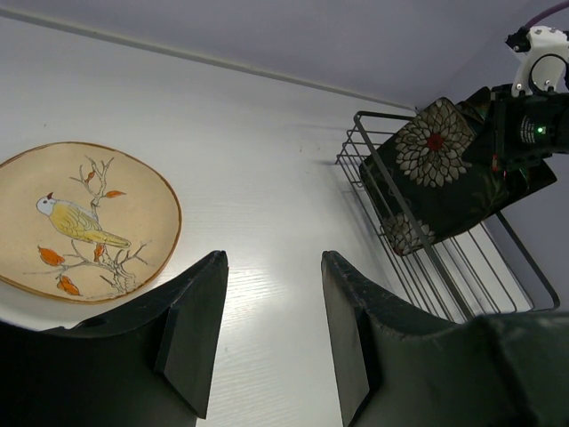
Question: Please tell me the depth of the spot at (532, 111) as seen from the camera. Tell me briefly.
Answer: Its depth is about 37.8 cm.

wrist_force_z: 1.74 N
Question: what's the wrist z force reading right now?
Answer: The wrist z force reads 1.74 N.

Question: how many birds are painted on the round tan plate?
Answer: Just one

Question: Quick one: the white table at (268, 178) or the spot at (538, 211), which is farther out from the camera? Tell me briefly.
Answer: Probably the spot at (538, 211).

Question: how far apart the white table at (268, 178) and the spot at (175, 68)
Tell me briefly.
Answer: Approximately 25.6 cm.

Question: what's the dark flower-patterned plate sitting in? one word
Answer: Rack

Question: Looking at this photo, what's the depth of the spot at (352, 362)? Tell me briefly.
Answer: About 8.4 cm from the camera.

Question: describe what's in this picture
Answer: A black gripper's fingers reach over a white table with a round tan plate showing a bird on a branch at left, and a metal wire rack holding dark flower-patterned dishware at right, near another robot gripper.

